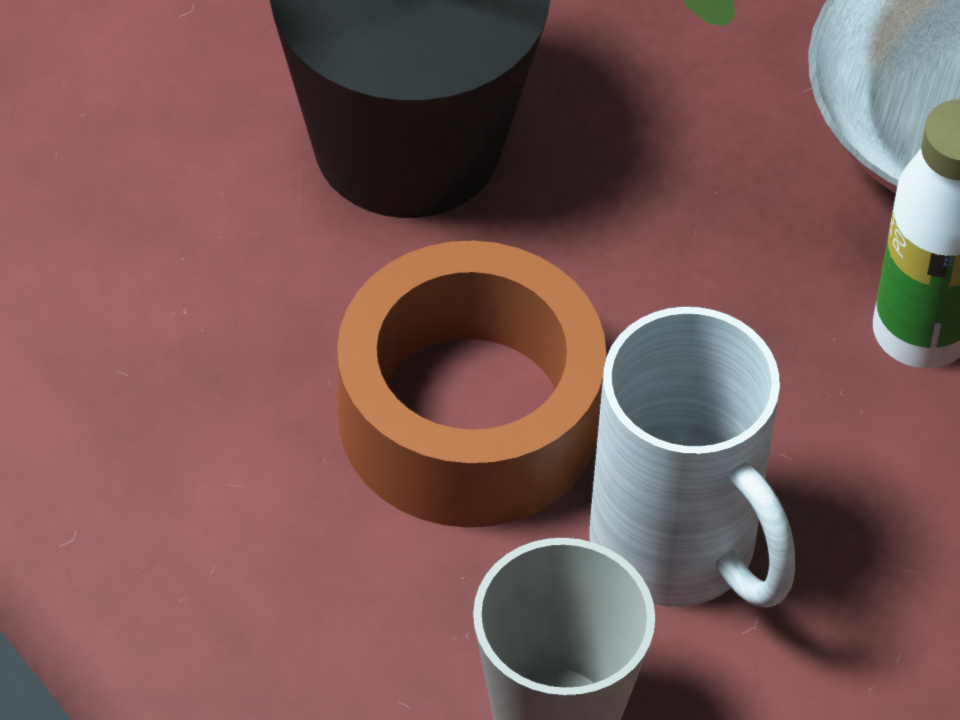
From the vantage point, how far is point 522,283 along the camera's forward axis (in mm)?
1628

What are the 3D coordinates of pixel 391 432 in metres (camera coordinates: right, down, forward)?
(-0.035, 0.028, 1.586)

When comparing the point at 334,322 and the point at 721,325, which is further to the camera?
the point at 334,322

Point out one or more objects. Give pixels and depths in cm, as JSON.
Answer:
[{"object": "cup", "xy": [562, 631], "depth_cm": 156.1}]

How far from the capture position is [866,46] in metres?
1.740

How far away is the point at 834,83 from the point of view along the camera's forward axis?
1.719m

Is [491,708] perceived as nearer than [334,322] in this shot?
Yes

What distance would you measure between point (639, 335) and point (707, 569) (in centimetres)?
10.3

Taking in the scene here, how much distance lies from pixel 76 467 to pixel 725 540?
26.7cm

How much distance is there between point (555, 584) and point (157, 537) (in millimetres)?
175

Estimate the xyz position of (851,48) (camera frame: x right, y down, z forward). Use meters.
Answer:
(0.160, -0.134, 1.733)

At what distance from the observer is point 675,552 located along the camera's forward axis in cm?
156.6

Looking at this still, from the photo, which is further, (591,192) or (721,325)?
(591,192)

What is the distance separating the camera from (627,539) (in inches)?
61.89

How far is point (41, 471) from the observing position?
5.343 feet

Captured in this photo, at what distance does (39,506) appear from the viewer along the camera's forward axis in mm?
1619

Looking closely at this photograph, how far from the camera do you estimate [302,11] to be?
5.357 ft

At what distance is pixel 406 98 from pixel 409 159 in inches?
2.02
